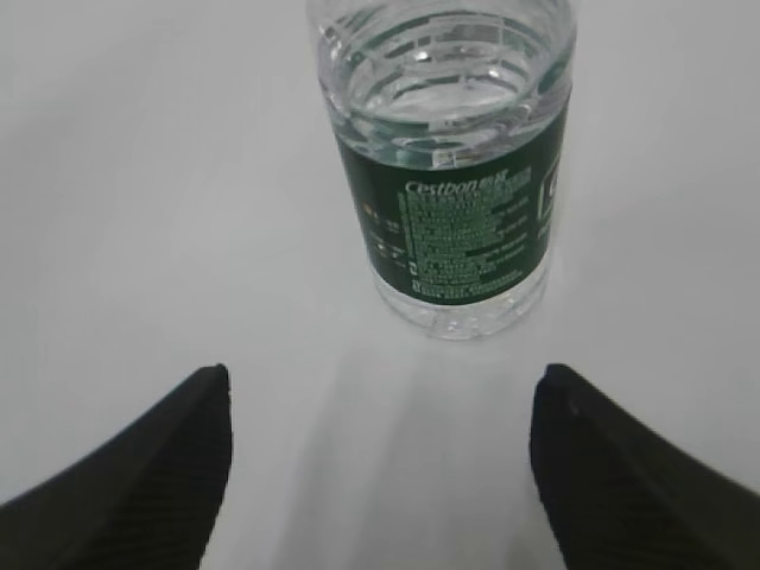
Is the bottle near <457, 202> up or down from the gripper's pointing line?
up
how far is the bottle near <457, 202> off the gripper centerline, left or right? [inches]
0.8 inches right
